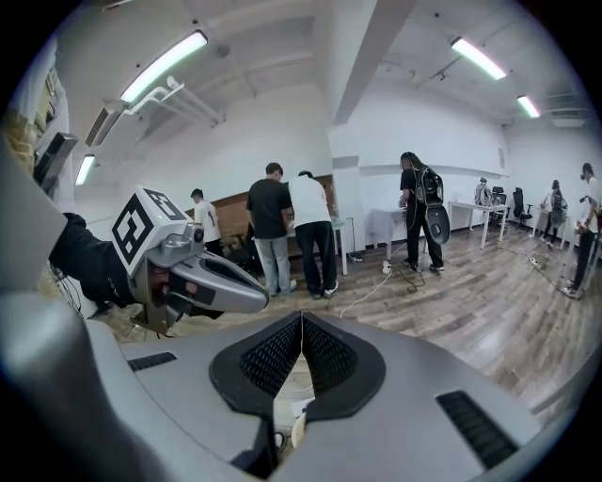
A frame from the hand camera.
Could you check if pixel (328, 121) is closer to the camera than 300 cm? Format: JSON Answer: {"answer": true}
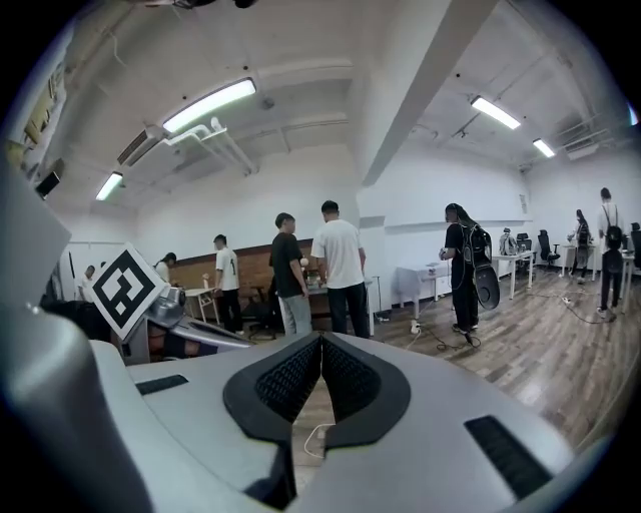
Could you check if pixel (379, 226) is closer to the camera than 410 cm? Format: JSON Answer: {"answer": true}
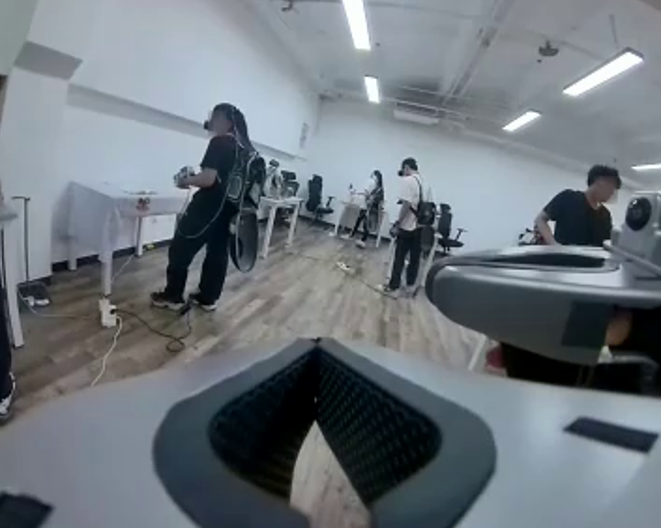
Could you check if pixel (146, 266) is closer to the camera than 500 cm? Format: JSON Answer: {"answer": true}
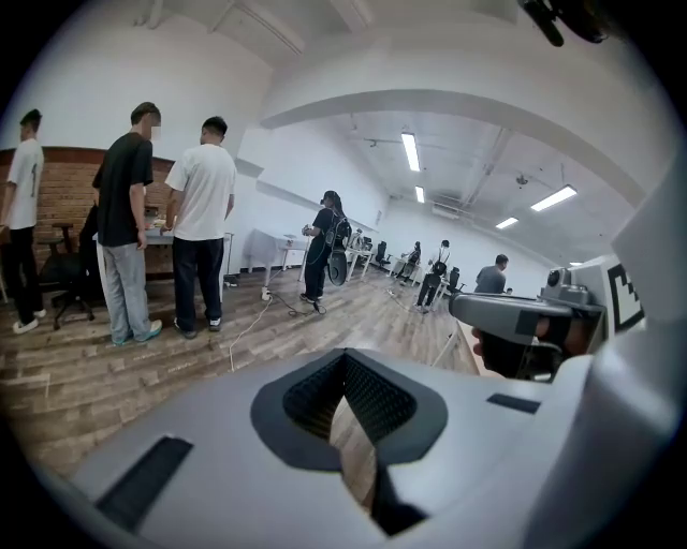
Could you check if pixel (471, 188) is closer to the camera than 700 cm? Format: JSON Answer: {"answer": true}
